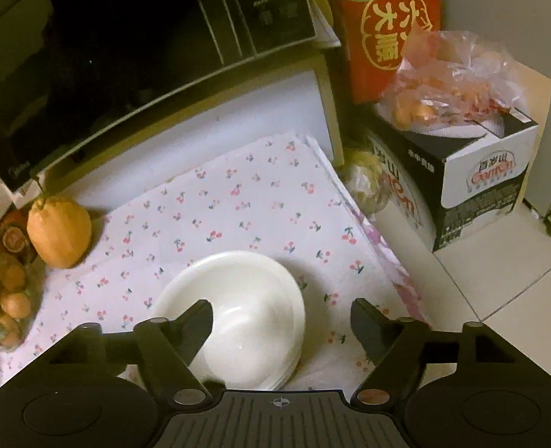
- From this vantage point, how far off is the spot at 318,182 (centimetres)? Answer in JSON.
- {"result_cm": 32.8}
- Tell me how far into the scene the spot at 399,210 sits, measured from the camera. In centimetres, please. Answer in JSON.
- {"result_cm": 66.2}
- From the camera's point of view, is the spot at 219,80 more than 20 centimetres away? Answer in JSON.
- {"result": true}
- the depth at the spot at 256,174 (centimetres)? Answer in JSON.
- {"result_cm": 37.4}
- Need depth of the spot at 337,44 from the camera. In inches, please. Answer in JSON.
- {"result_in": 14.5}
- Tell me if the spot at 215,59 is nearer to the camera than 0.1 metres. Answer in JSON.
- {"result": false}
